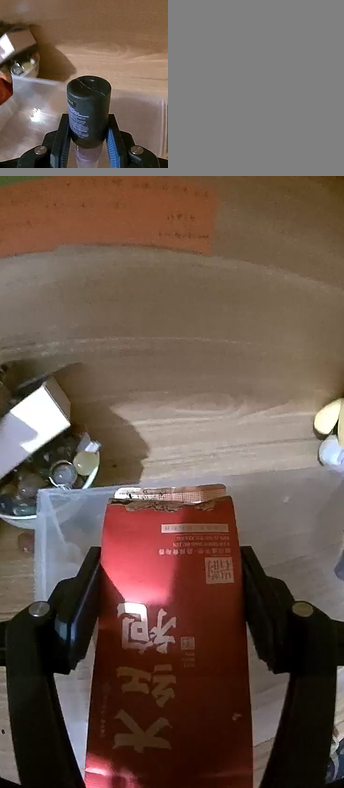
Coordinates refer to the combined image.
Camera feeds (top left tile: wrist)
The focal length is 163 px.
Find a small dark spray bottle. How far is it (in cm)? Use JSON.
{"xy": [88, 110], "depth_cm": 8.7}
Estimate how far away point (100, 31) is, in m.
0.272
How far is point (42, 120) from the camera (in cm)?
25.3
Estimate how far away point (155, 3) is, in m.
0.212
